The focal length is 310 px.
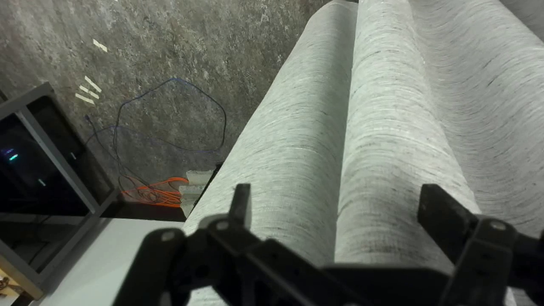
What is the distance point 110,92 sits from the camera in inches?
68.17

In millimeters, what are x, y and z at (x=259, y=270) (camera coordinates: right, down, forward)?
(-4, 33, 88)

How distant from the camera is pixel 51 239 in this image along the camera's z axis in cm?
198.6

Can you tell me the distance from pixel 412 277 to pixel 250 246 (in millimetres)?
49

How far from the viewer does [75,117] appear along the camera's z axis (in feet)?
6.305

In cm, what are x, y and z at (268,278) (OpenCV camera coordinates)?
(-0.1, 3.4, 8.5)

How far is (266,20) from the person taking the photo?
1.288 metres

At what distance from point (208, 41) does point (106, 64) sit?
622 millimetres

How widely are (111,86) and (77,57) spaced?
0.216 m

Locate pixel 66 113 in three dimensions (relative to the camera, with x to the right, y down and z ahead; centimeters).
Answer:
(-126.9, -24.7, 191.8)

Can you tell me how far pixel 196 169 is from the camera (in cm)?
190.2

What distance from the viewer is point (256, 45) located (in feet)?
4.462

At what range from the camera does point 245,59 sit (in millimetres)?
1409

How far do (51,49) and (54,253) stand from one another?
3.878ft

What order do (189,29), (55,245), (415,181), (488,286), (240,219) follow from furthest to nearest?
(55,245), (189,29), (415,181), (240,219), (488,286)

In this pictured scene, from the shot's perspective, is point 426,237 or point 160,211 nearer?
point 426,237

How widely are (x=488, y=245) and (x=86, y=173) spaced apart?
2391 mm

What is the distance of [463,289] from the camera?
0.075 meters

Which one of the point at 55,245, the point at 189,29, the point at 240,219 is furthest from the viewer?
the point at 55,245

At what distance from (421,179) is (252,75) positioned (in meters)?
1.334

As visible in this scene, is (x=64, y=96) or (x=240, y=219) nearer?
(x=240, y=219)

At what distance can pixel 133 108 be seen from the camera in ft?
5.765

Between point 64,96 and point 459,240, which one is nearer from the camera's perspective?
point 459,240
